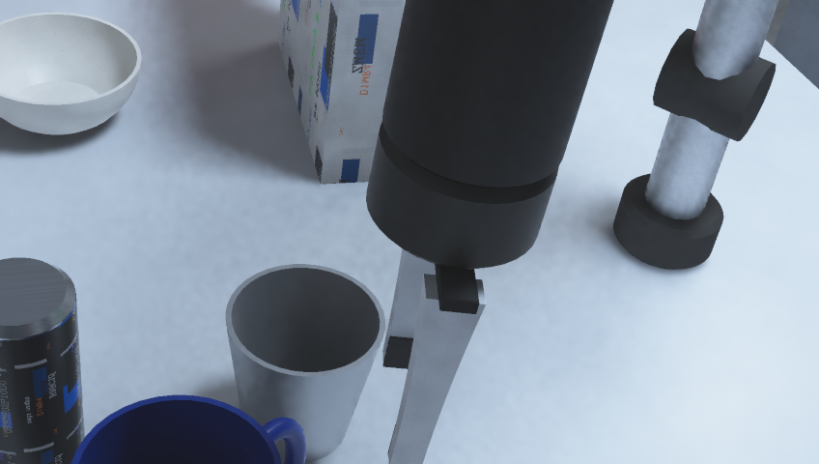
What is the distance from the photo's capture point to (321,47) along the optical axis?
0.83 meters

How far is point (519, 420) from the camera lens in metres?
0.72

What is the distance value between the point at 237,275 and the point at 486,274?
16.2 centimetres

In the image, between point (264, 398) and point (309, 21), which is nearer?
point (264, 398)

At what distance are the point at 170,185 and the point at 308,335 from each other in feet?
0.66

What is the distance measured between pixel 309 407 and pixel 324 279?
0.08 metres

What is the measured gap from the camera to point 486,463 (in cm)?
69.3

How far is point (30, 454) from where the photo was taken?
594mm

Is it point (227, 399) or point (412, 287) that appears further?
point (227, 399)

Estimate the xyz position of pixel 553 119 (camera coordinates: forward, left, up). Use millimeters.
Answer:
(398, -46, 36)

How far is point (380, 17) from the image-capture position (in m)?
0.79

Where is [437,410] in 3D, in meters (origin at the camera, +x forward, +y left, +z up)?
(0.469, -0.011, -0.067)

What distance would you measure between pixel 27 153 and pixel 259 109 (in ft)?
0.56

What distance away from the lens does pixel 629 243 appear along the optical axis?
0.84 meters

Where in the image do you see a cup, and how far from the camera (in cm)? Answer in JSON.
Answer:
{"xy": [303, 338], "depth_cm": 69.9}

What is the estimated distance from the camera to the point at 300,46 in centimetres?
90.3

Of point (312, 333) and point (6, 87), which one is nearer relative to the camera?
point (312, 333)

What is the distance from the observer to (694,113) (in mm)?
773
